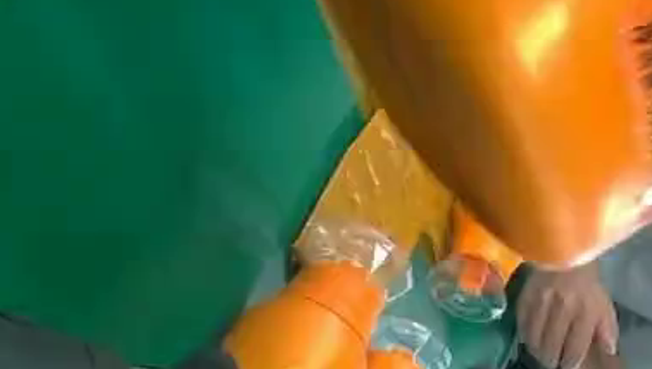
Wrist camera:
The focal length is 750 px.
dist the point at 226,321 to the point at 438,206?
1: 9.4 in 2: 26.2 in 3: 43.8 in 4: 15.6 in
1
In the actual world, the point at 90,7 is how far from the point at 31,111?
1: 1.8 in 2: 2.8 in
1
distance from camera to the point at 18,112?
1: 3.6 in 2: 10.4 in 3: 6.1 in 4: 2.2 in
2
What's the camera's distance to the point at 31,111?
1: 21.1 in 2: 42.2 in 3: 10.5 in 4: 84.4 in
3
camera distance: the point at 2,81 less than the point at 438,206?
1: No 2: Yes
2
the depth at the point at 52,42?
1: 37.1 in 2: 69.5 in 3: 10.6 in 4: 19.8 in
3
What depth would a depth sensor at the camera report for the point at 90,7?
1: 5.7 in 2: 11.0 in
2
